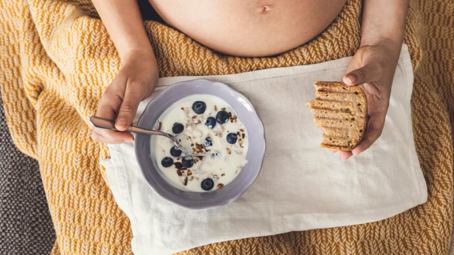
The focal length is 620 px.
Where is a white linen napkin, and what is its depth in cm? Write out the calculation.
Position in the image: (285, 171)
Endpoints: (123, 209), (411, 136)
Size in pixels = √((411 − 123)² + (209 − 136)²) = 297 px
Real size ≈ 39.4 cm
Distance = focal length × real size / size in pixels = 620 × 39.4 / 297 = 82.2 cm
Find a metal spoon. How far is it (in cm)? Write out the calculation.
Position in the image: (134, 128)
Endpoints: (91, 118), (206, 153)
Size in pixels = √((206 − 91)² + (153 − 118)²) = 120 px
Real size ≈ 13.9 cm
Distance = focal length × real size / size in pixels = 620 × 13.9 / 120 = 71.8 cm
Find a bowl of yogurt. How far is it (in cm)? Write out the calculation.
Position in the image: (203, 144)
Endpoints: (190, 207), (211, 80)
Size in pixels = √((211 − 190)² + (207 − 80)²) = 129 px
Real size ≈ 16.2 cm
Distance = focal length × real size / size in pixels = 620 × 16.2 / 129 = 77.9 cm
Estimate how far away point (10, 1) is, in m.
1.003
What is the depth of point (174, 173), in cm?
77.7
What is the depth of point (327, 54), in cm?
85.7
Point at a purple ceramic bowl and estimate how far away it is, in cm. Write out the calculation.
Position in the image: (250, 156)
Endpoints: (168, 199), (234, 91)
Size in pixels = √((234 − 168)² + (199 − 91)²) = 127 px
Real size ≈ 16.1 cm
Distance = focal length × real size / size in pixels = 620 × 16.1 / 127 = 78.6 cm
